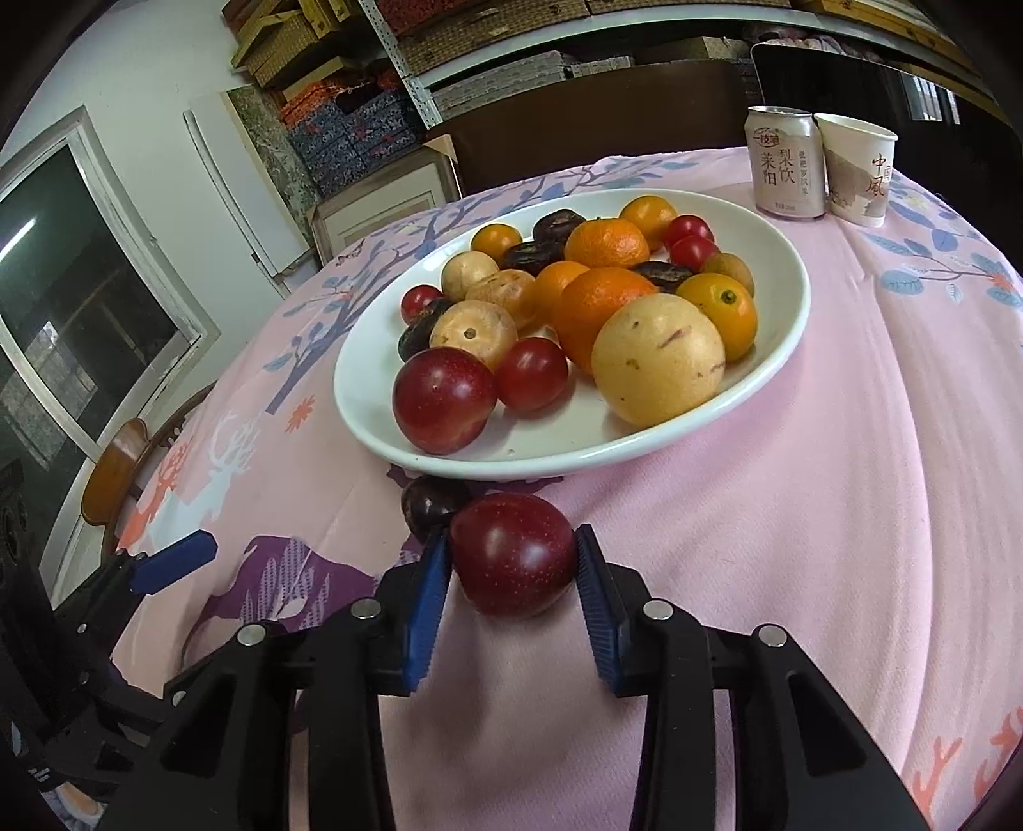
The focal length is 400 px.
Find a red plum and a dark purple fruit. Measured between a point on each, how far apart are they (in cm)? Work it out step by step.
Red plum: pixel (512, 566), depth ≈ 10.0 cm
Dark purple fruit: pixel (426, 505), depth ≈ 13.3 cm
Offset across the image ≈ 3.2 cm
Depth offset = 13.3 − 10.0 = 3.3 cm
Straight-line distance = √(offset across the image² + depth offset²) = √(3.2² + 3.3²) = 4.6 cm
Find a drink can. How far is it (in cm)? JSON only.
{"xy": [784, 163], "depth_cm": 18.3}
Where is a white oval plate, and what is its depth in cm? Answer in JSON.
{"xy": [359, 410], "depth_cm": 17.4}
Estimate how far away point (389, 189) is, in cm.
102.6
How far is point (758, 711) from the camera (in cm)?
5.0
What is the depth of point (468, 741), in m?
0.097
